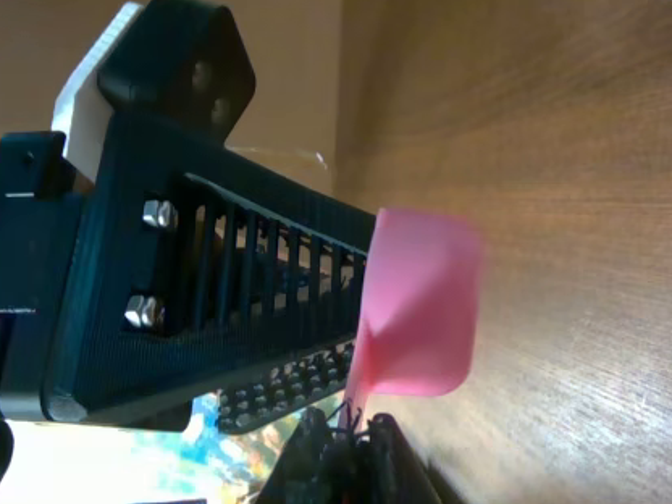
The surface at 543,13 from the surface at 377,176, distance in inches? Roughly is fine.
about 14 inches
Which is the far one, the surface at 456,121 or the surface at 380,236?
the surface at 456,121
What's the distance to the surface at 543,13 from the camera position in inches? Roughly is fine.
about 13 inches
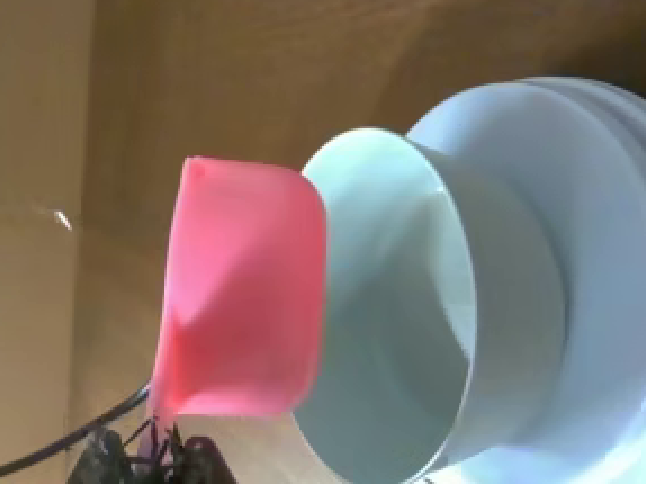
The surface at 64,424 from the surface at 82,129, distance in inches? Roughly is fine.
about 17 inches
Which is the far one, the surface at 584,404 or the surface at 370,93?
the surface at 370,93
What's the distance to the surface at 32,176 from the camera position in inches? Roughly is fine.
about 37 inches
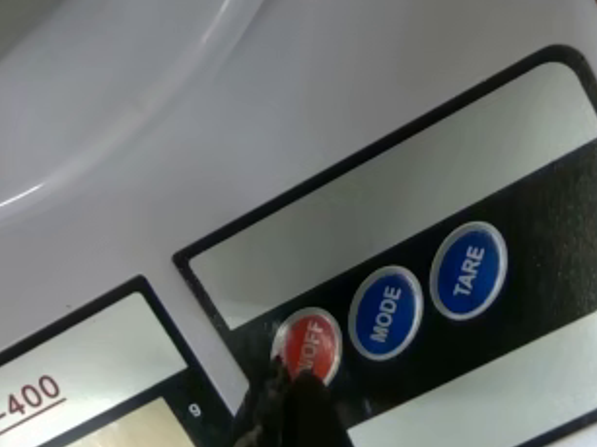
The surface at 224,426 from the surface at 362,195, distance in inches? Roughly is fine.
about 2 inches
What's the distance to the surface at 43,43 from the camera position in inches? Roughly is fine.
about 3 inches
